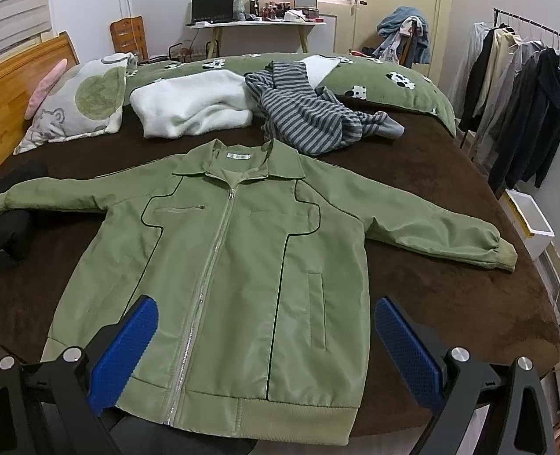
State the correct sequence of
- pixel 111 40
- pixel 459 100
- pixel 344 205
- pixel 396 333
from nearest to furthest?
pixel 396 333 → pixel 344 205 → pixel 459 100 → pixel 111 40

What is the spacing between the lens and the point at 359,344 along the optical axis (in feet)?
1.136

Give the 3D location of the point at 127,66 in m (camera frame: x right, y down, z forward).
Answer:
(-0.648, -0.694, 0.878)

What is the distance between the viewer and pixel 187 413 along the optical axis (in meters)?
0.273

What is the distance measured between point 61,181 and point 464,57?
201.4 cm

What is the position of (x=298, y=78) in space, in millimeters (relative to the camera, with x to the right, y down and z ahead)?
(72, -530, 862)

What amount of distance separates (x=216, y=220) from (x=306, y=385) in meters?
0.349

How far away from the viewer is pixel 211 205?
0.558 metres

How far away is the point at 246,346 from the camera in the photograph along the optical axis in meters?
0.338

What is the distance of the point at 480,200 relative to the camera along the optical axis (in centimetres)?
59.8

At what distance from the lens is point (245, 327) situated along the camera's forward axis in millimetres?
360

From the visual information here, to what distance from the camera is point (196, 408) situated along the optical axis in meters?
0.279

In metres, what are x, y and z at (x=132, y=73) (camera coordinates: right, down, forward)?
(-0.660, -0.698, 0.952)

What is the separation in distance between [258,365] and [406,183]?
57.0 cm

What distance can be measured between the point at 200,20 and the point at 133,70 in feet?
4.322

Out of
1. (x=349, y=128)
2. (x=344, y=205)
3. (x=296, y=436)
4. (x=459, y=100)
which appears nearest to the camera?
(x=296, y=436)

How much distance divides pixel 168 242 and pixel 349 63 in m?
1.013

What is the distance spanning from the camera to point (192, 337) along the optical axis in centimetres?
35.0

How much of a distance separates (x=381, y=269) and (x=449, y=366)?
1.362 feet

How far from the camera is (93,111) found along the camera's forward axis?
32.36 inches

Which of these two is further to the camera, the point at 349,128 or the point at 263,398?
the point at 349,128

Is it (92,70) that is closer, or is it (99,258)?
(99,258)

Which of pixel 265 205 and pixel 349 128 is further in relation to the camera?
pixel 349 128
